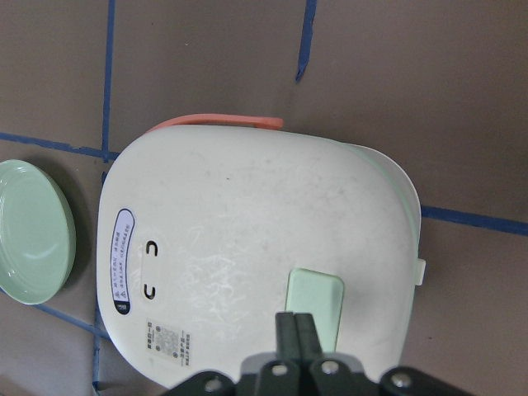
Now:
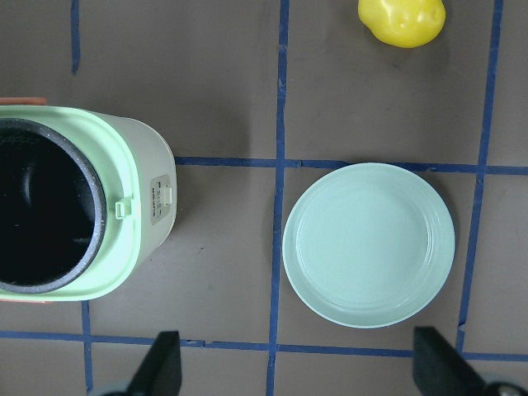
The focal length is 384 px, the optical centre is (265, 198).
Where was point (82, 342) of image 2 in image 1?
out of view
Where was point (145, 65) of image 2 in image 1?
[394, 75]
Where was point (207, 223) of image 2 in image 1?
[445, 306]
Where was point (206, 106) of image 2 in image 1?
[478, 139]
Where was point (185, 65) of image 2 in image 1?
[455, 77]
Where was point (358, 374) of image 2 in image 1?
out of view
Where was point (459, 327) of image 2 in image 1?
out of view
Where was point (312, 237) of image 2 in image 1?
out of view
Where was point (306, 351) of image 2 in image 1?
out of view
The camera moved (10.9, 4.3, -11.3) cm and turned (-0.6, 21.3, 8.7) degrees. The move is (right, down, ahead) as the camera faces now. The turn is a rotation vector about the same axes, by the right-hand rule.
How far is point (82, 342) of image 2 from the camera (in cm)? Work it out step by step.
Match in image 1: out of view, so can't triangulate
Depth ≈ 51.2 cm
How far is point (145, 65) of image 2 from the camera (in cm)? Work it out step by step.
Match in image 1: (394, 75)
Lens distortion: small
Corrected for the turn = (394, 75) rotated by (0.6, -21.3, -8.7) degrees = (228, 69)
Shift in x = 228 - 145 = 83 px
Pixels from centre = 228 - 265 = -37 px
Depth = (focal length × move right - pixels from centre × move ahead) / shift = (384 × 10.9 - (-37) × (-11.3)) / 83 = (4185.6 - 418.1) / 83 = 3767.5 / 83 = 45.4 cm
